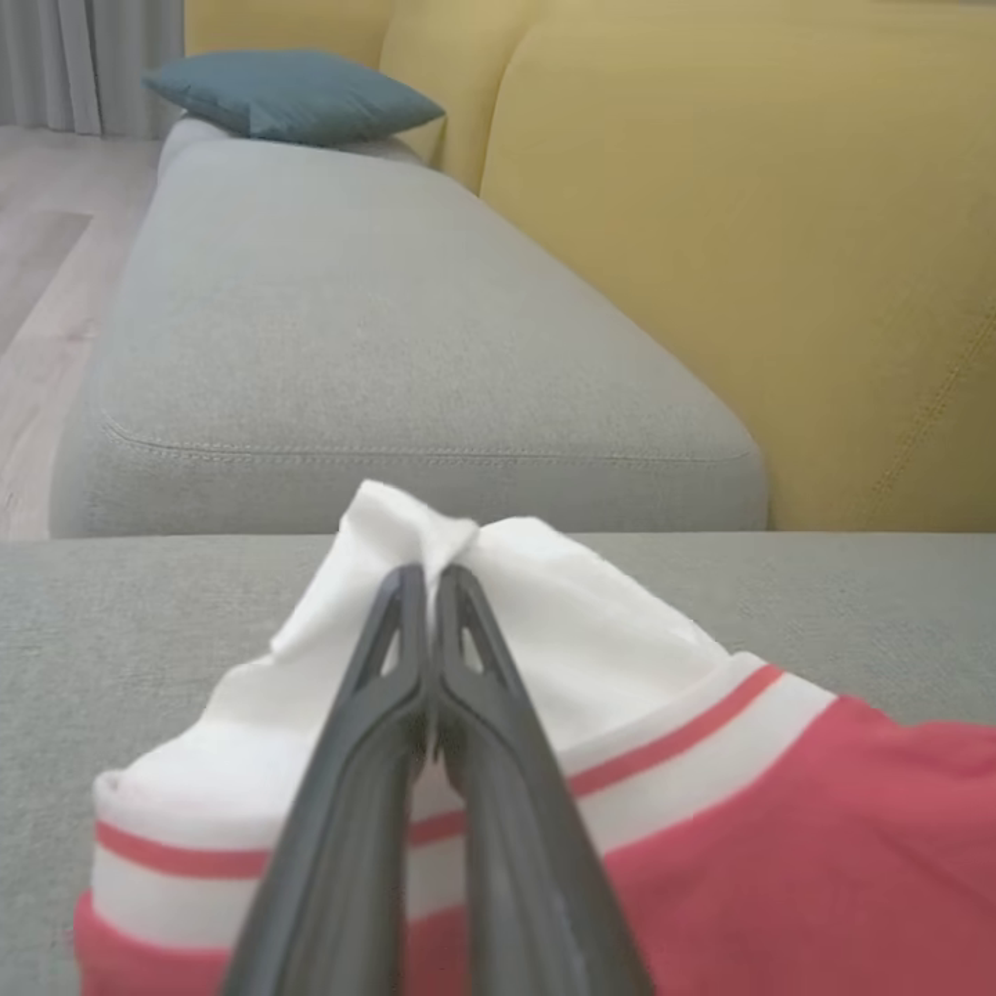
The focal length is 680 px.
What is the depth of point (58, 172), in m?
2.305
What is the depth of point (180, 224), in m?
0.755
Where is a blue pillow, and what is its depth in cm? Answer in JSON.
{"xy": [295, 94], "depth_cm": 130.9}
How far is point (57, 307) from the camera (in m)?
1.374
